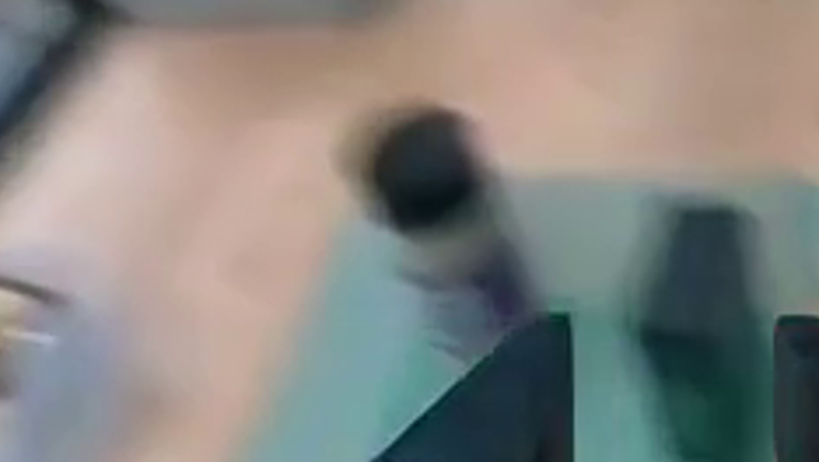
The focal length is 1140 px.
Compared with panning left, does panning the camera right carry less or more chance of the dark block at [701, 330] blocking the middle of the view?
More

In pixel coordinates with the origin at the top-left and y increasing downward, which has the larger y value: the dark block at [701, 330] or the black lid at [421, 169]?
The dark block

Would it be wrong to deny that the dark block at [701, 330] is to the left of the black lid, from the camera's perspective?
No

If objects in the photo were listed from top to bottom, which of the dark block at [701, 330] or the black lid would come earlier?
The black lid

